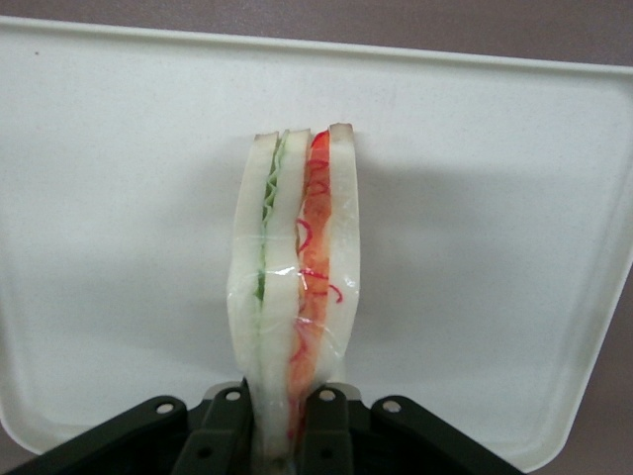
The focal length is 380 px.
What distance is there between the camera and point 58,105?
19.6 centimetres

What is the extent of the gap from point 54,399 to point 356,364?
20.5 cm

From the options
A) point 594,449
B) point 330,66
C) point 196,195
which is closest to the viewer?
point 330,66

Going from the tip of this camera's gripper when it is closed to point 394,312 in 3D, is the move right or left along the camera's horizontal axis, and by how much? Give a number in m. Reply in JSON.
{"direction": "right", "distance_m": 0.058}

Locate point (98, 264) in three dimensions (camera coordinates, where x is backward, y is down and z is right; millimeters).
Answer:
(-226, 13, -131)

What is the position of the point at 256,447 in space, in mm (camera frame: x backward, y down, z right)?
(-113, 61, -18)

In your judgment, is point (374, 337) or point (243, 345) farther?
point (374, 337)

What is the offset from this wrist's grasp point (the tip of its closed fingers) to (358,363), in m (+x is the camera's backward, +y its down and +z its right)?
(-0.086, 0.026, 0.038)

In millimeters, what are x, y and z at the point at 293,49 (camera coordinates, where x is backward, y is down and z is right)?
(-189, -95, -13)

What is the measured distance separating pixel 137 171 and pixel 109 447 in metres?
0.152

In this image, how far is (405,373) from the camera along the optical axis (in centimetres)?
25.3

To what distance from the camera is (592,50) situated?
0.625ft

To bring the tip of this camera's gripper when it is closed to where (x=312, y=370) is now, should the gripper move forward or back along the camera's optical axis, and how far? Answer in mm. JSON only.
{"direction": "back", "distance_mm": 45}

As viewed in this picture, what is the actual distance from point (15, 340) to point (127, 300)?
0.262ft

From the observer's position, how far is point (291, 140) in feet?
0.577

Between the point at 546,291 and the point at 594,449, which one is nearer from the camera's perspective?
the point at 546,291

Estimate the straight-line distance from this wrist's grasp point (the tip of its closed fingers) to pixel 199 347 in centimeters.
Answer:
10.5

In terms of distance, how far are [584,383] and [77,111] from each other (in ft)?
1.140

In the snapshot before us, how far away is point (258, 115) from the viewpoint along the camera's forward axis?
19.9 centimetres

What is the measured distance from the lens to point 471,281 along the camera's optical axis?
23.1 cm

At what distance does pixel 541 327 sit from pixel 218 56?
0.808 ft

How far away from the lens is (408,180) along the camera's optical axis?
211 millimetres

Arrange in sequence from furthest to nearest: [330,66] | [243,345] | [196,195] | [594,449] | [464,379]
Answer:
[594,449] → [464,379] → [196,195] → [330,66] → [243,345]

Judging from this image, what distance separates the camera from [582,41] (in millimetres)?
189

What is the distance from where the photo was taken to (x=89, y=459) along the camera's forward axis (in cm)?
9.0

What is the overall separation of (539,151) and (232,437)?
0.204 m

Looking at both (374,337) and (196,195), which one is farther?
(374,337)
